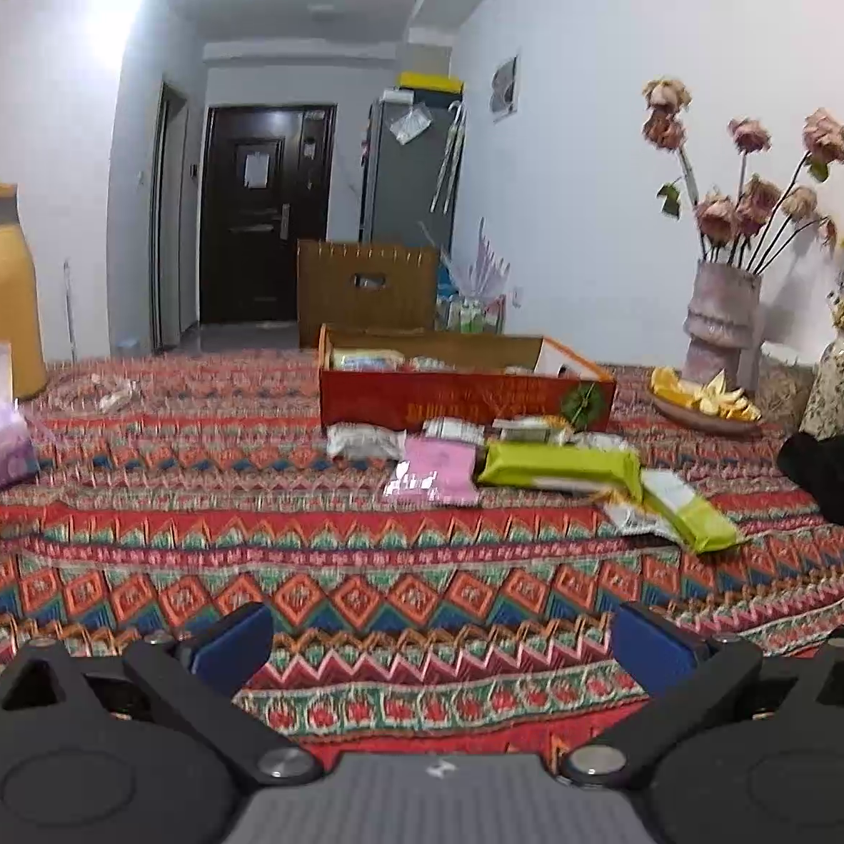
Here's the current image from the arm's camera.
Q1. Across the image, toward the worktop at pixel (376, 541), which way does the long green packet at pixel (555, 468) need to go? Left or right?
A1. left

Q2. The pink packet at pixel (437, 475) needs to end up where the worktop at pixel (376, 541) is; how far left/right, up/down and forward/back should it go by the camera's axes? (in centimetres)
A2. left by 4.2 centimetres; down by 4.7 centimetres; back by 6.5 centimetres

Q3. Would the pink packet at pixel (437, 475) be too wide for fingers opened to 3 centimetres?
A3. yes

